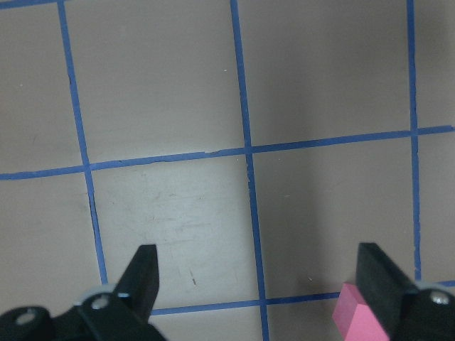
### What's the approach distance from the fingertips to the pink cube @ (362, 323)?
24.7 cm

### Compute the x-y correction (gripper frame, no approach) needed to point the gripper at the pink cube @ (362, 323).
Right 15.6 cm and down 22.3 cm

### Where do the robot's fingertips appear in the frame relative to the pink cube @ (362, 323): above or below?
Above

